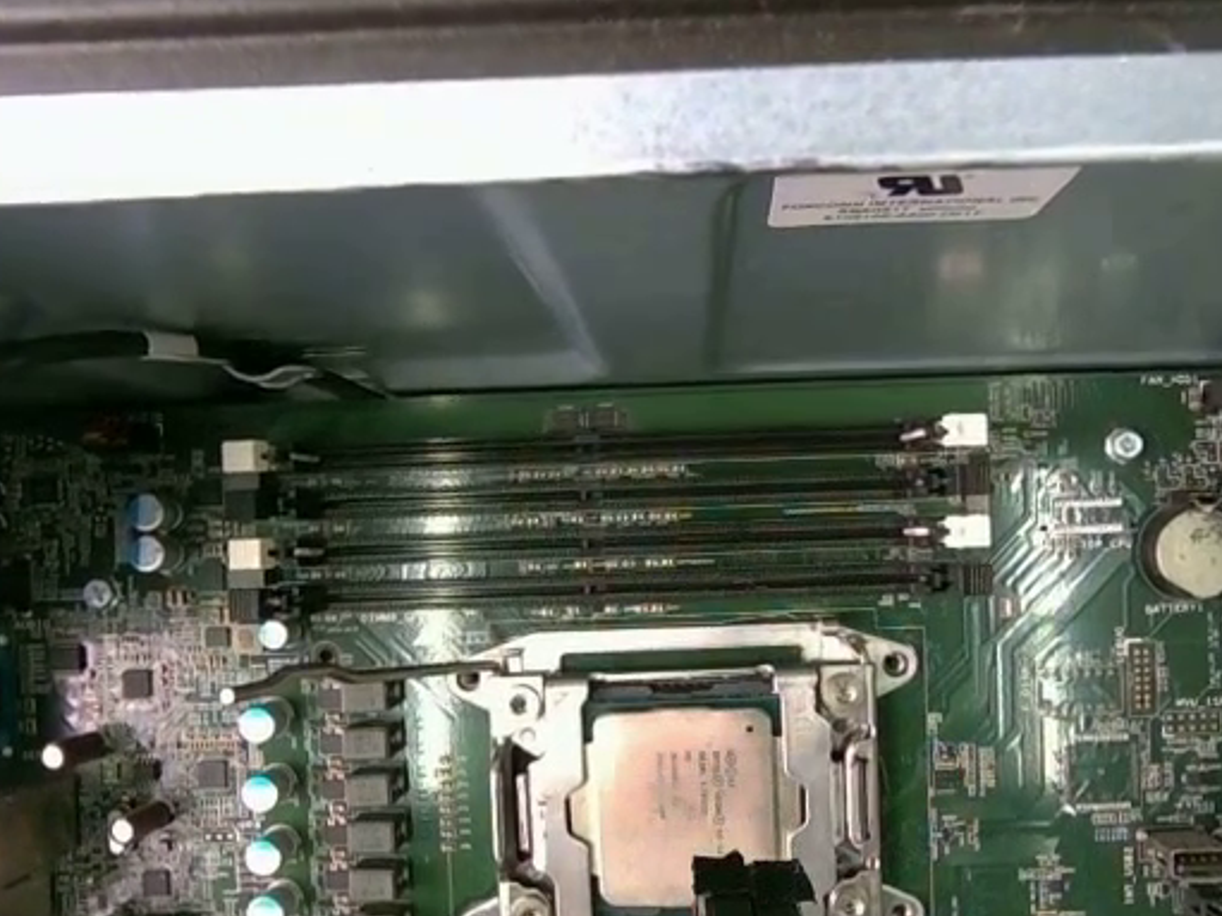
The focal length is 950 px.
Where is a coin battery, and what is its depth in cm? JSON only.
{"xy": [1192, 548], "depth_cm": 20.2}
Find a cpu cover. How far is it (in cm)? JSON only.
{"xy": [527, 790], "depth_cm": 20.4}
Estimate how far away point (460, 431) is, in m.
0.208
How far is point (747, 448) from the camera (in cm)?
20.7
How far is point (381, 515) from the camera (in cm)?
20.8
